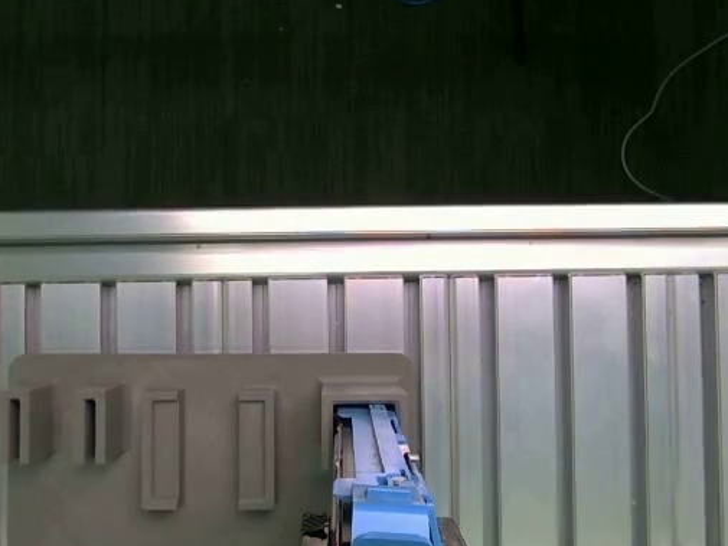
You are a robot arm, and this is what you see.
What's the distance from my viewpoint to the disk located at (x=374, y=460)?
approx. 18.6 cm
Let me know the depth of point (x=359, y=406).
approx. 25.9 cm
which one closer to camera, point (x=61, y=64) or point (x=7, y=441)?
point (x=7, y=441)
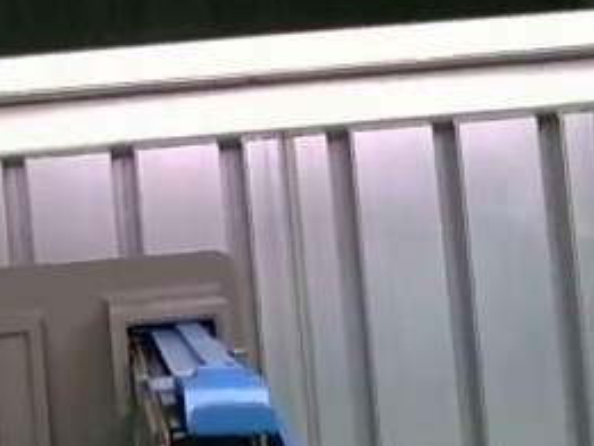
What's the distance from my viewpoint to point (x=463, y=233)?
approx. 35.0 cm
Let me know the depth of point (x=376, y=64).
approx. 34.0 cm
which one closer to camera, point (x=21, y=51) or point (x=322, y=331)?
point (x=322, y=331)
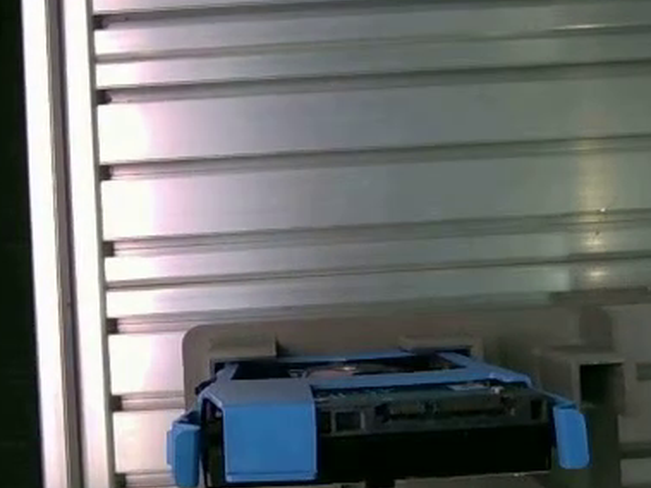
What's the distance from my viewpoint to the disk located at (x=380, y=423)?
approx. 19.5 cm
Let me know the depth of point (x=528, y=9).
approx. 36.6 cm
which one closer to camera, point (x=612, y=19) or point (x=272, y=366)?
point (x=272, y=366)
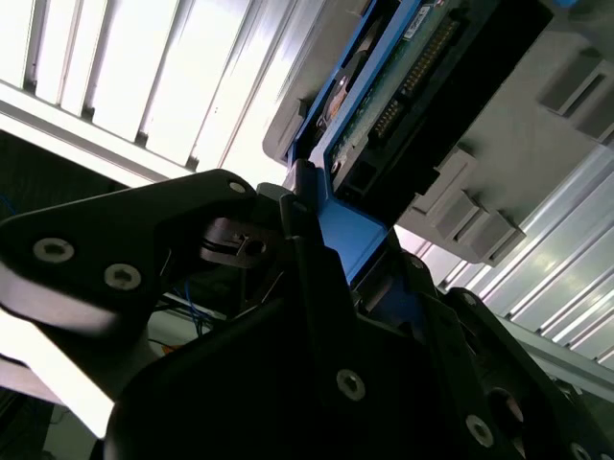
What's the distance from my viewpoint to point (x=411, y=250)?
approx. 32.1 cm
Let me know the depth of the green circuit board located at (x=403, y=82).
approx. 11.0 cm
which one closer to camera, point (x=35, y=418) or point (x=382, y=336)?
point (x=382, y=336)
